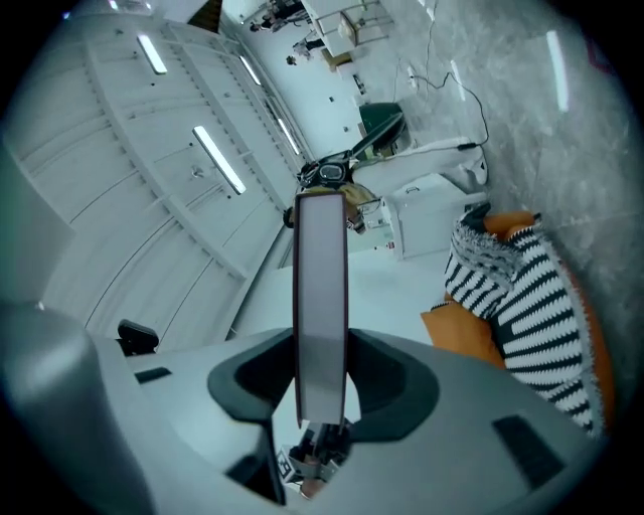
Determine the distance from pixel (270, 120) to pixel (384, 255).
a: 429 cm
b: 810 cm
c: 1529 cm
d: 2888 cm

a

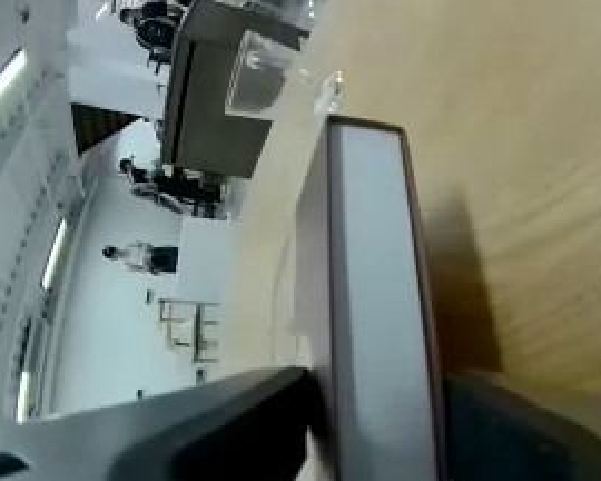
Determine the distance from pixel (205, 252) to pixel (595, 352).
a: 1105 cm
b: 2145 cm
c: 569 cm
d: 293 cm

d

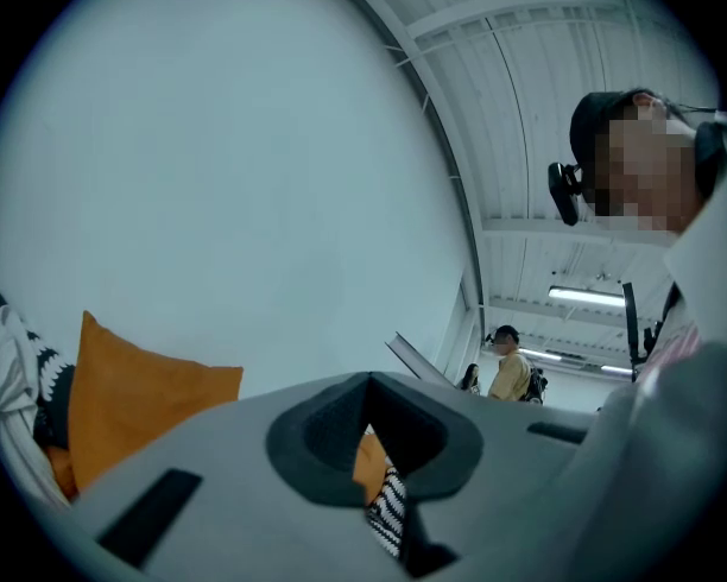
Determine the distance from pixel (423, 291) to pixel (518, 244).
a: 154 cm
b: 99 cm

a

